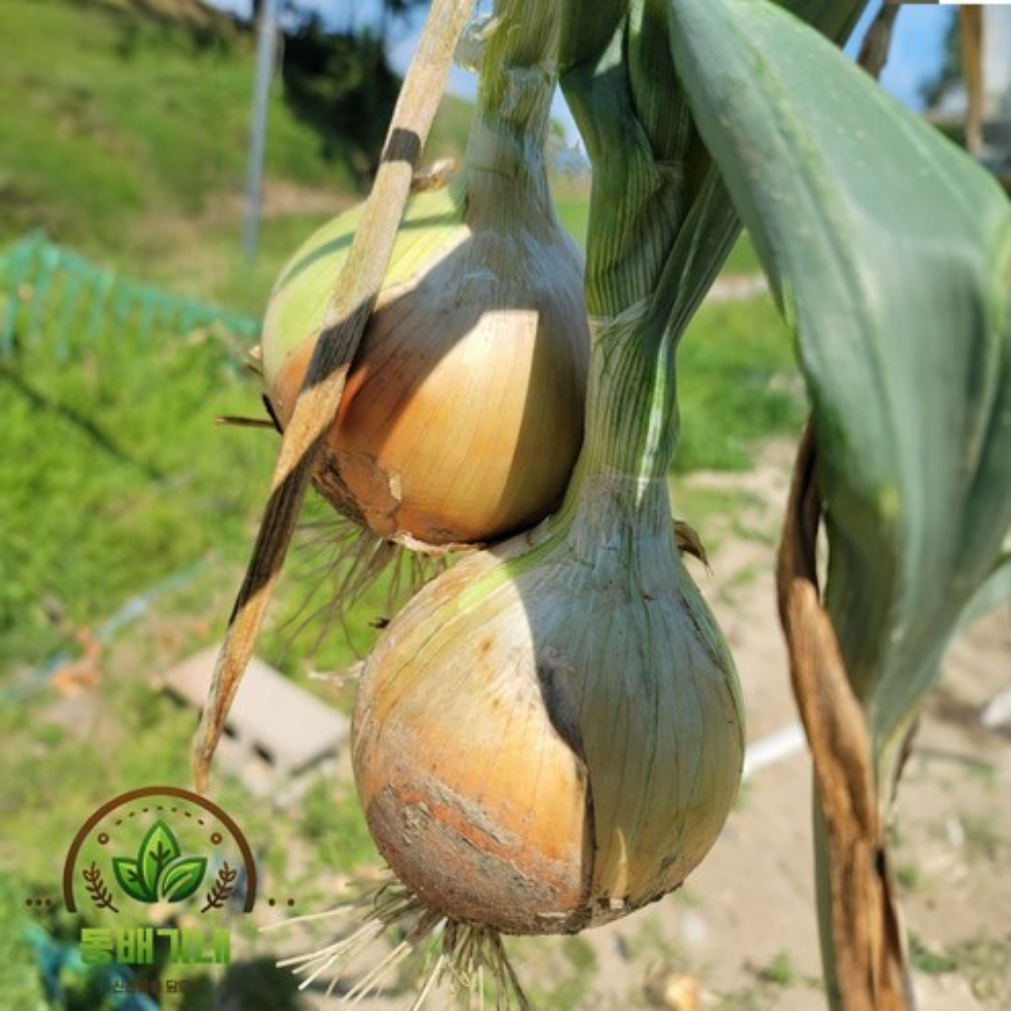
The onion near (551, 718) has a depth from the camera of 40.3 centimeters.
From the lens, pixel (642, 677) is about 40.6 centimeters away.
The estimated depth of pixel (847, 576) from the camera is 33.6 centimeters.
Measured point to point, the onion near (551, 718) and pixel (642, 677) are 2.3 centimeters apart.
